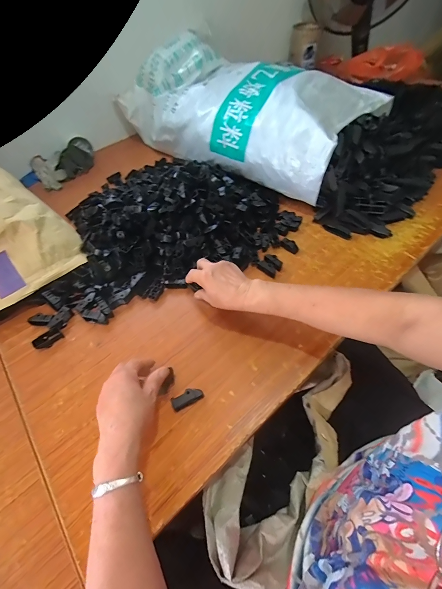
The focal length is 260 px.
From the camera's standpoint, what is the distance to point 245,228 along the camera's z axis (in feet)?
1.985

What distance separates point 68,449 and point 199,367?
22.8cm

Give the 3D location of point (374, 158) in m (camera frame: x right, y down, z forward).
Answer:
(0.361, -0.320, 0.618)

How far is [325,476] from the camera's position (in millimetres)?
426

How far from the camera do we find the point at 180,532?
539 millimetres

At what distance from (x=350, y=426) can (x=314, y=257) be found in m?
0.338

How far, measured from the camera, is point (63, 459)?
0.388 meters

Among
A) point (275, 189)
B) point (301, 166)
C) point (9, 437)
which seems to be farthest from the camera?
point (275, 189)

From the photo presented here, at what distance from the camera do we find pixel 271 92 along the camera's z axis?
59.8 cm

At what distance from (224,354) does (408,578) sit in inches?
12.37

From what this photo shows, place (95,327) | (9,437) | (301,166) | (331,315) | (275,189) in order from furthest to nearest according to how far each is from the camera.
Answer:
(275,189) > (301,166) > (95,327) > (9,437) > (331,315)

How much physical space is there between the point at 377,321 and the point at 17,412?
567mm

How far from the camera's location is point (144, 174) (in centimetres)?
71.8

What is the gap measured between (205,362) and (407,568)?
319 mm

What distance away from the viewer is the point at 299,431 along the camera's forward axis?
1.843ft

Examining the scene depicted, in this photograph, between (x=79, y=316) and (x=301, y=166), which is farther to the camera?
(x=301, y=166)

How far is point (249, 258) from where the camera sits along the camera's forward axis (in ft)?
1.898

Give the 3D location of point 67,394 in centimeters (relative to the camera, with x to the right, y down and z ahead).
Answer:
(-26.0, 17.0, 44.5)

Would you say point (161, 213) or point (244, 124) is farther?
point (244, 124)

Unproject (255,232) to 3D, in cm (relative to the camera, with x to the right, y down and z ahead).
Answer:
(8.2, -14.7, 62.2)

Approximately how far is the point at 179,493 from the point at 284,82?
32.22 inches

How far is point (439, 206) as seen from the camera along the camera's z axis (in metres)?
0.629

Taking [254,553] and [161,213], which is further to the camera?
[161,213]
